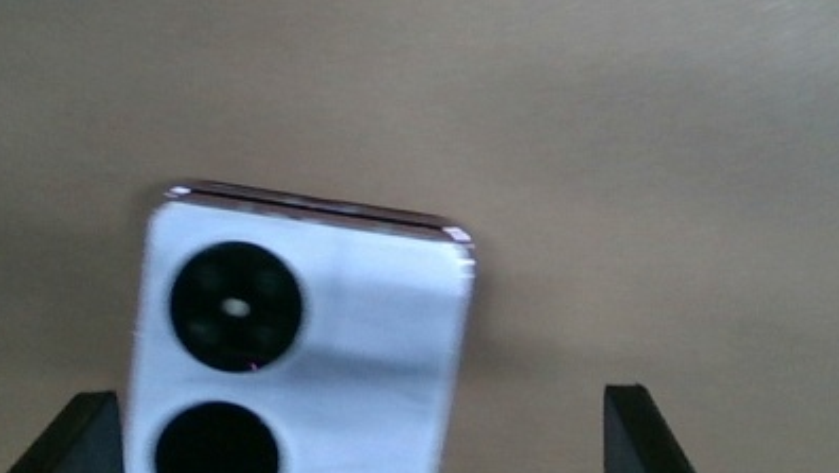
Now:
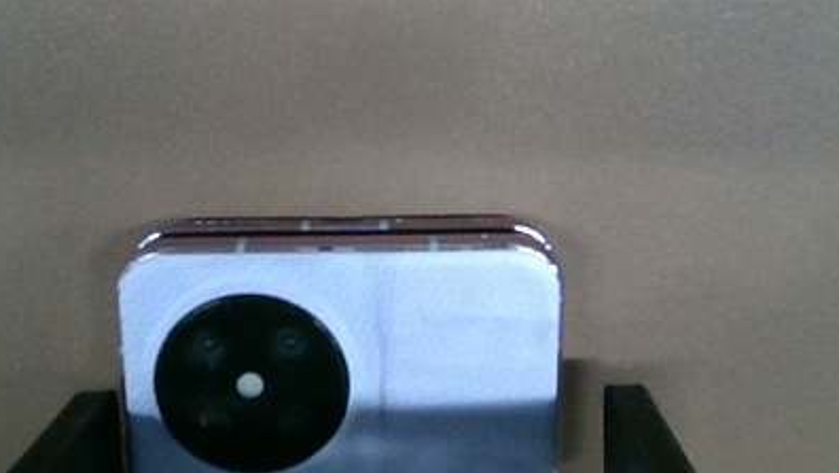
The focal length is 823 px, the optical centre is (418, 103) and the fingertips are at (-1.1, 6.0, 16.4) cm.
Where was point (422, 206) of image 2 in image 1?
[382, 200]
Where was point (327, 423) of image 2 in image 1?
[285, 343]
